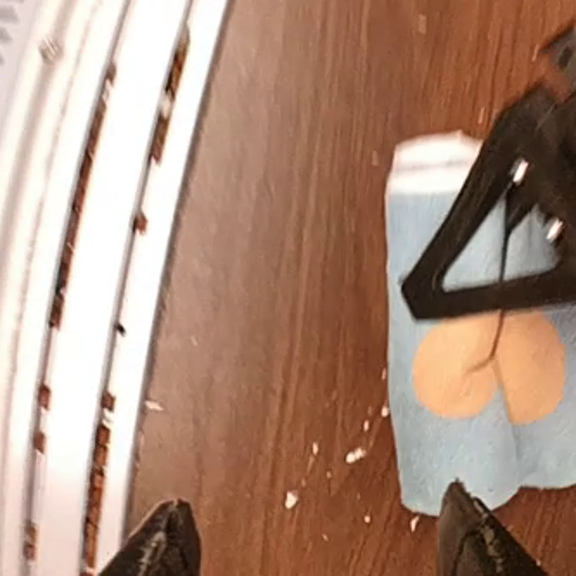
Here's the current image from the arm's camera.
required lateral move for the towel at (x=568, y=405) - right
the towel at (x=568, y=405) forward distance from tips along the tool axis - 10.5 cm
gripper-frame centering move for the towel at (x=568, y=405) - right by 10.4 cm and down by 7.1 cm
